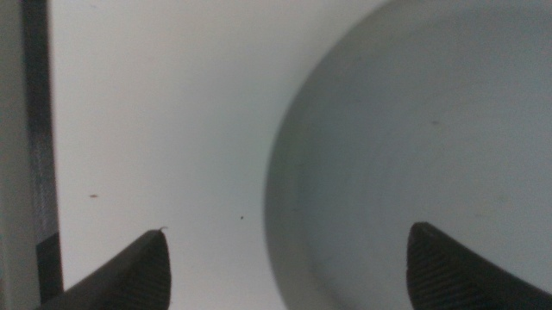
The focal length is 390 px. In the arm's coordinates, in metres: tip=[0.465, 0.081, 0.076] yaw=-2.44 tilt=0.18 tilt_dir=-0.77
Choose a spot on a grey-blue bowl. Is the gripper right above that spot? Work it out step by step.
Grey-blue bowl: at (414, 129)
Spot straight below the gripper: (287, 202)
Gap right in the picture ≈ 0.054 m
Gap up in the picture ≈ 0.032 m
Picture right, in the arm's axes = (cos(yaw), sin(yaw)) = (cos(-2.44), sin(-2.44)) = (-0.764, -0.645)
Picture up, in the arm's axes = (-sin(yaw), cos(yaw)) = (0.645, -0.764)
Move = gap right × picture right + gap up × picture up = 0.054 × (-0.764, -0.645) + 0.032 × (0.645, -0.764) = (-0.021, -0.059) m
New position = tip + move = (0.465, 0.081) + (-0.021, -0.059) = (0.444, 0.022) m
Distance to move = √((-0.021)² + (-0.059)²) = 0.063 m
Lined up (within 0.02 m)? 0.063 ≥ 0.02, so no
